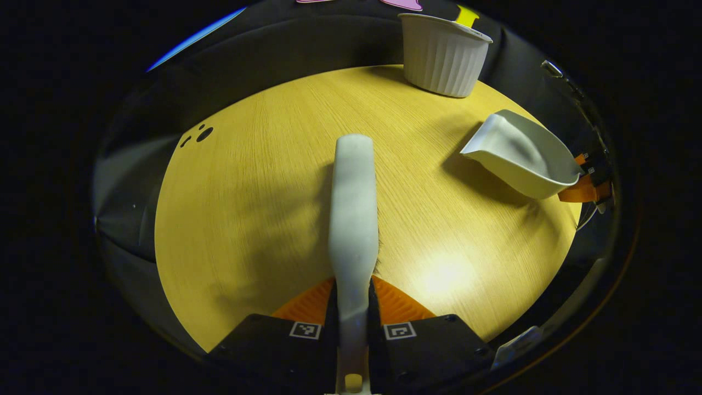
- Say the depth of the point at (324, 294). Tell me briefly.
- Close to 10.5 centimeters.
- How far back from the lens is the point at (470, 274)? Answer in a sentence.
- The point at (470, 274) sits about 13.2 centimeters away.
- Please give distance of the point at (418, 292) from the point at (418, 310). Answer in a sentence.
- I get 5.9 centimeters.
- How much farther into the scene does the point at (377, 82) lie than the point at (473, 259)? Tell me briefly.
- Around 15.2 centimeters, I think.
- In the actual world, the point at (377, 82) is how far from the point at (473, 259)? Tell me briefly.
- 39.2 centimeters or so.
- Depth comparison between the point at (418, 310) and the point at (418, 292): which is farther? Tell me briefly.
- Looks like the point at (418, 292).
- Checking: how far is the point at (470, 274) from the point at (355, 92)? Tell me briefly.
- 36.0 centimeters
